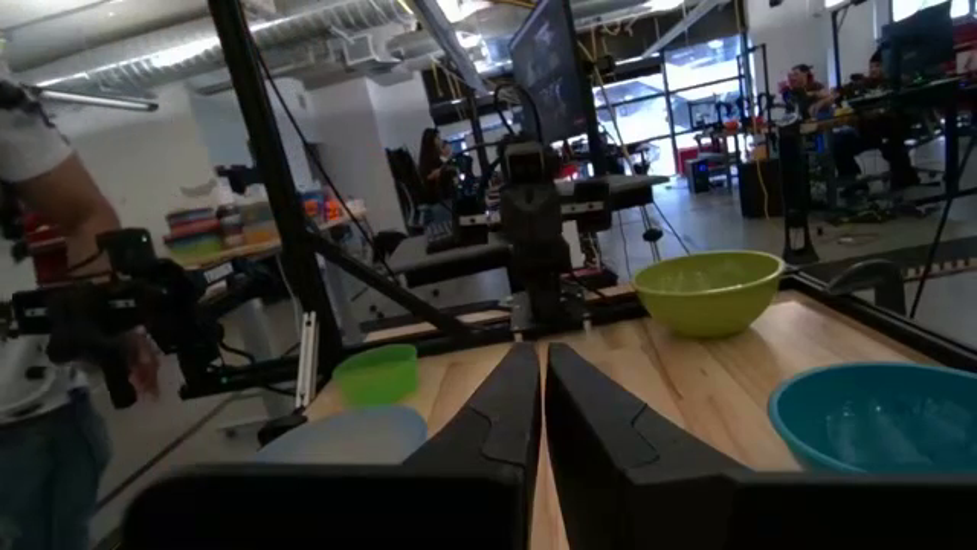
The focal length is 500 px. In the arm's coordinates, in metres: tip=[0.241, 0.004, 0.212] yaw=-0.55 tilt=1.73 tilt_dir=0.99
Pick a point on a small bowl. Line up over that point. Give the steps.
Small bowl: pixel (866, 417)
Going straight down, the gripper lands: below the picture
Offset right in the picture ≈ 0.240 m
Offset up in the picture ≈ 0.238 m
Picture right, in the arm's axes = (cos(yaw), sin(yaw)) = (cos(-0.55), sin(-0.55)) = (0.853, -0.523)
Picture up, in the arm's axes = (-sin(yaw), cos(yaw)) = (0.523, 0.853)
Move = offset right · picture right + offset up · picture up = 0.240 · (0.853, -0.523) + 0.238 · (0.523, 0.853) = (0.329, 0.077) m
New position = tip + move = (0.241, 0.004) + (0.329, 0.077) = (0.570, 0.081) m
Distance to move = √(0.329² + 0.077²) = 0.338 m
Lined up already (within 0.02 m)? 0.338 ≥ 0.02, so no
